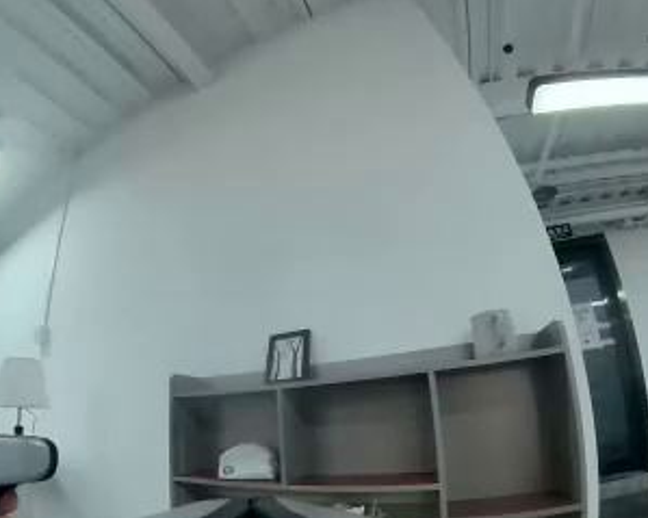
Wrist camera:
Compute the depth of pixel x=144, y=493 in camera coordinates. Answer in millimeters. About 739mm.
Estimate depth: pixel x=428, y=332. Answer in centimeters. About 75.5cm.
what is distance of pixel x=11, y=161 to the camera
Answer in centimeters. About 159.9cm.
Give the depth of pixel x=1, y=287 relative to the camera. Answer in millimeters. About 1571mm.
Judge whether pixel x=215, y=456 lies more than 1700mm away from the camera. Nope.
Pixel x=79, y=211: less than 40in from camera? Nope.
